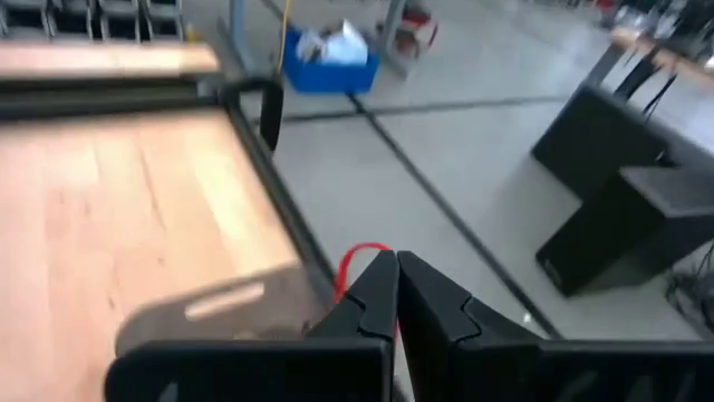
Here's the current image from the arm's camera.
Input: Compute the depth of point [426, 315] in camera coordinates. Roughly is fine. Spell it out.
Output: seven centimetres
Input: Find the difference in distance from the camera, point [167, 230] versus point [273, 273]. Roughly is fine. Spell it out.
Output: nine centimetres
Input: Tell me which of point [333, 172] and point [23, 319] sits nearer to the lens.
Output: point [23, 319]
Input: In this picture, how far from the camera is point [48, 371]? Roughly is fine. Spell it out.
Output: twenty-six centimetres
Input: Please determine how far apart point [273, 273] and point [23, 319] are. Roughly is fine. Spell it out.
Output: twenty centimetres
